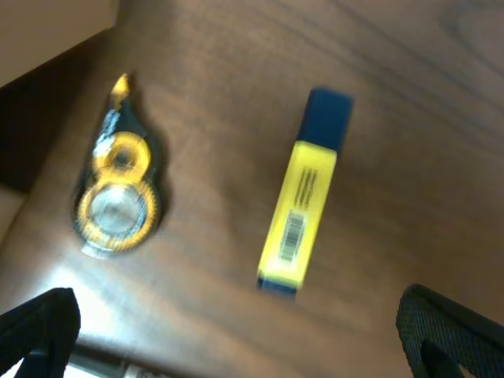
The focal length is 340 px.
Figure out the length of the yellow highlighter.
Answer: 4.6 in.
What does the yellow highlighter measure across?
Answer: 1.0 in.
